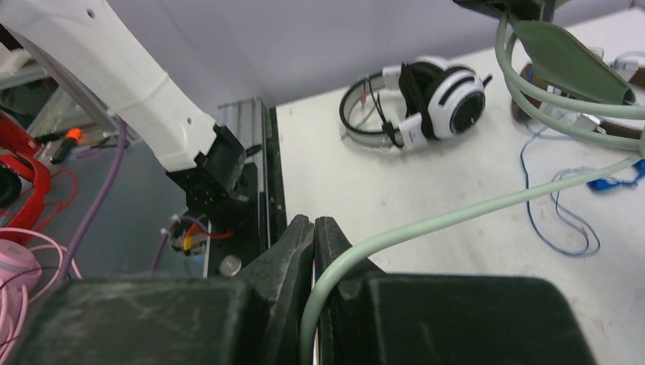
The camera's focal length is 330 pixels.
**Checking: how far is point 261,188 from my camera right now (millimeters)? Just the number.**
518

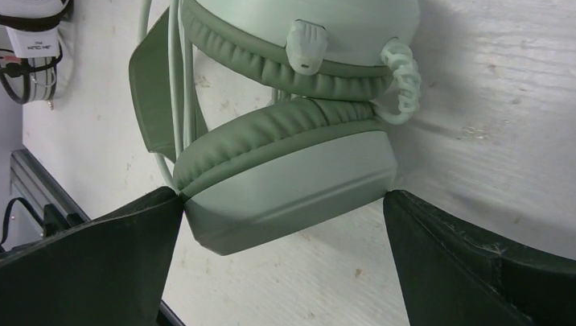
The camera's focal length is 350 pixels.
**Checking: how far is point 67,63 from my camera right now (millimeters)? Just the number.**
452

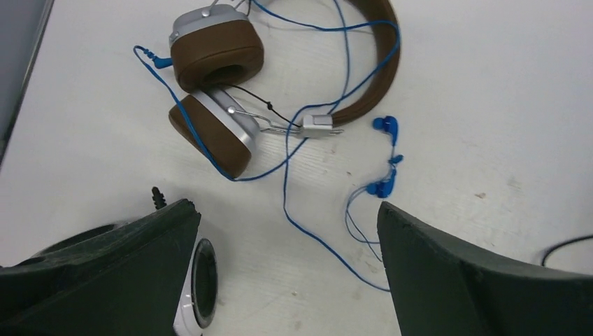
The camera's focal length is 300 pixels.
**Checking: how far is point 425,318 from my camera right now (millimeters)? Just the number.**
91

